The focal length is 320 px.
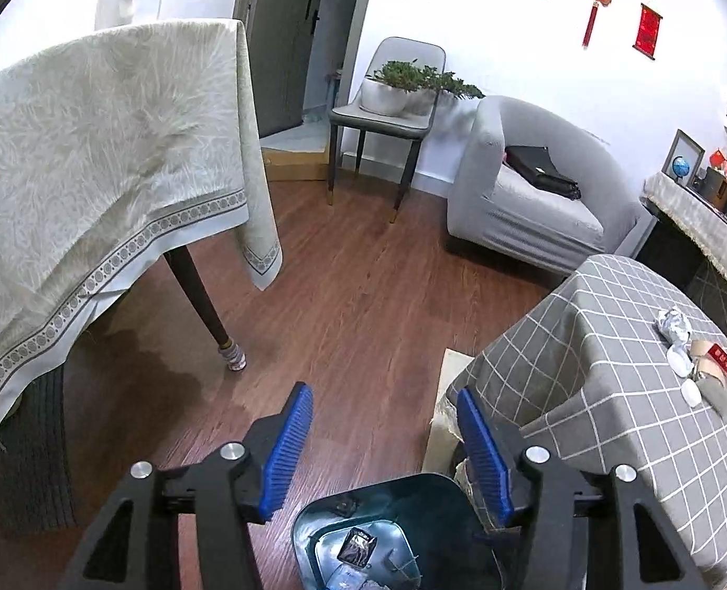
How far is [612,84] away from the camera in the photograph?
0.975 meters

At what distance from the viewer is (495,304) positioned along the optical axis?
1068 millimetres

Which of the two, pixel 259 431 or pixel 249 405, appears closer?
pixel 259 431

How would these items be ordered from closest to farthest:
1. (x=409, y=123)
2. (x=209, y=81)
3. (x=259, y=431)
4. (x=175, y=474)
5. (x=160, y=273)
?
(x=175, y=474) → (x=259, y=431) → (x=209, y=81) → (x=160, y=273) → (x=409, y=123)

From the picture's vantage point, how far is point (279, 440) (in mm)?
82

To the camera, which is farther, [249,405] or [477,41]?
[477,41]

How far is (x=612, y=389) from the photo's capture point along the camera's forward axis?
188mm

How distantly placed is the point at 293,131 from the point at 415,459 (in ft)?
8.303

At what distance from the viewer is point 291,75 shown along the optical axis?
212.8 cm

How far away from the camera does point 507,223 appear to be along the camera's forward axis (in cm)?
105.2

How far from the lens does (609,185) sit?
37.40 inches

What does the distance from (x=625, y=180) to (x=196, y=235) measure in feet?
4.620

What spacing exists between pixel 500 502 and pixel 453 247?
4.313ft

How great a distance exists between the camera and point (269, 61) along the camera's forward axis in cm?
181.3

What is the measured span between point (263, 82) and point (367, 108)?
1242 mm

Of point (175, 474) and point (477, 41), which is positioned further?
point (477, 41)

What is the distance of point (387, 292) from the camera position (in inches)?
40.78

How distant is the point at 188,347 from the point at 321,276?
48.0 cm

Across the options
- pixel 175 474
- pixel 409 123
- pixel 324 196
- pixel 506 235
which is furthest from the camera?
pixel 324 196

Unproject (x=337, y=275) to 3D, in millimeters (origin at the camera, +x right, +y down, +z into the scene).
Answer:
(-85, -64, 1060)

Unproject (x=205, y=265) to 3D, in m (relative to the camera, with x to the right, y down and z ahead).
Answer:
(-0.542, -0.104, 1.005)

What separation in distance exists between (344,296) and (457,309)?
36.9cm

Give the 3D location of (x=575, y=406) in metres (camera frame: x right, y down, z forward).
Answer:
(0.170, 0.089, 0.207)
